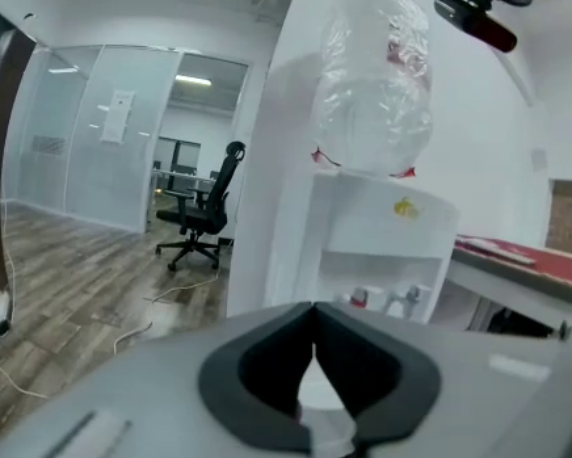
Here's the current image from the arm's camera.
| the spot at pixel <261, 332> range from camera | 77 millimetres |
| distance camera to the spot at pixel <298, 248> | 254 millimetres |
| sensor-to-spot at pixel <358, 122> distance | 273 millimetres |
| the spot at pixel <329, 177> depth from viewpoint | 224 millimetres |
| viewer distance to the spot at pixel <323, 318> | 98 millimetres |
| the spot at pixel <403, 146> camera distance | 268 millimetres |
